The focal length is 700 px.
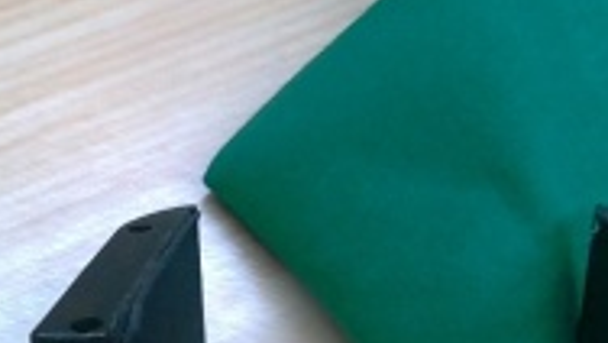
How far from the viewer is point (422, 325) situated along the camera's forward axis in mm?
105

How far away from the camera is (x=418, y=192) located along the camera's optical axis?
0.396 feet

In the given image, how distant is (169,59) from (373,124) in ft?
0.154

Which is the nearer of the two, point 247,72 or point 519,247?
point 519,247

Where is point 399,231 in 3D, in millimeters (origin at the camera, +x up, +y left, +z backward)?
(-10, -16, -115)

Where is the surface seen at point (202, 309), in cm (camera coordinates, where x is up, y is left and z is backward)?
(-2.3, 1.7, -11.5)

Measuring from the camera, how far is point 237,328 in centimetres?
12.0

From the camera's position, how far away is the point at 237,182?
0.118 meters

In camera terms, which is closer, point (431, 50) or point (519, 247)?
point (519, 247)

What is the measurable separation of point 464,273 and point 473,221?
0.011 m

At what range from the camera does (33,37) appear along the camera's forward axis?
0.478 ft

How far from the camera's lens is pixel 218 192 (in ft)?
0.407

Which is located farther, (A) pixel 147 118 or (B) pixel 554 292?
(A) pixel 147 118

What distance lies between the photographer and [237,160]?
0.390ft

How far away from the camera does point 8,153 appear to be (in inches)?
5.15

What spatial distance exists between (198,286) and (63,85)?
0.201 ft

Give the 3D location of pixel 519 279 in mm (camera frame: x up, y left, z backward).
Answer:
(-18, -35, -112)

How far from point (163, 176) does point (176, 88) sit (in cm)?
2.1

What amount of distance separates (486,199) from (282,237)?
0.037 metres

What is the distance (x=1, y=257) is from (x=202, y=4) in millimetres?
69

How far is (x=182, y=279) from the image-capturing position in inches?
3.49
